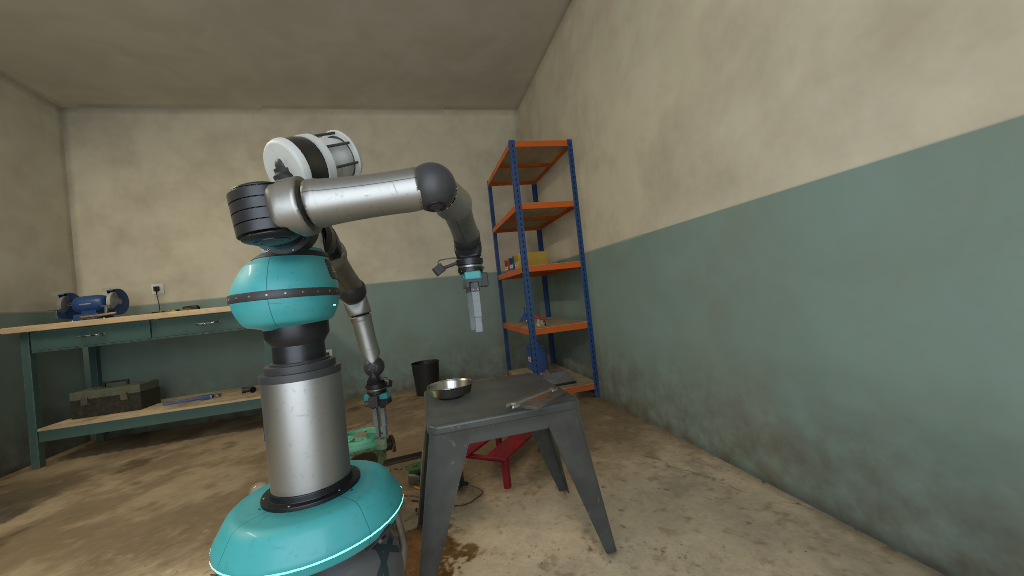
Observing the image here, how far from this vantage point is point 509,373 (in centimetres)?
337.5

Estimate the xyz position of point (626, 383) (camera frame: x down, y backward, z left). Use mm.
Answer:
(567, -2297, -680)

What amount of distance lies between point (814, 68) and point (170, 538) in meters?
2.655

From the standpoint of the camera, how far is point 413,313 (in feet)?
11.695

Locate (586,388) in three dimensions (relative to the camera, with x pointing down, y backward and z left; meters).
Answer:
(0.688, -2.648, -0.510)

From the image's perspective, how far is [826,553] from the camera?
1.021 m

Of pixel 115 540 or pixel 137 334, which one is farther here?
pixel 137 334

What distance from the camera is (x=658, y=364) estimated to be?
1959 mm

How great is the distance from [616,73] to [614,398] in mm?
1895

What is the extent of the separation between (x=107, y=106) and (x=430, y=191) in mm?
4092

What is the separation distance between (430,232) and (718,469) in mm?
2910

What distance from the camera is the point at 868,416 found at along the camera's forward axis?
1039 mm

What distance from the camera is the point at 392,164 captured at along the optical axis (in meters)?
3.576

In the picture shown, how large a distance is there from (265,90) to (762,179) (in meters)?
3.548

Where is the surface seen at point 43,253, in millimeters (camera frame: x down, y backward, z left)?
(-246, -2756, 3339)

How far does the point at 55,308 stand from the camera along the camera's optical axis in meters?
2.803

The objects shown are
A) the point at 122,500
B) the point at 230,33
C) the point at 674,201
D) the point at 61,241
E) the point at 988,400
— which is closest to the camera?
the point at 988,400

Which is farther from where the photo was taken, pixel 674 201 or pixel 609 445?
pixel 609 445

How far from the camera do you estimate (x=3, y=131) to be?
8.427ft

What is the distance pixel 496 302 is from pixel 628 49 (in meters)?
2.367

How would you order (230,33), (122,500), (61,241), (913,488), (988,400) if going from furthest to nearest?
(61,241)
(230,33)
(122,500)
(913,488)
(988,400)

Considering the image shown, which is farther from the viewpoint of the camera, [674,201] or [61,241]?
[61,241]

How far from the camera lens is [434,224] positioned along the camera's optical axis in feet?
11.947
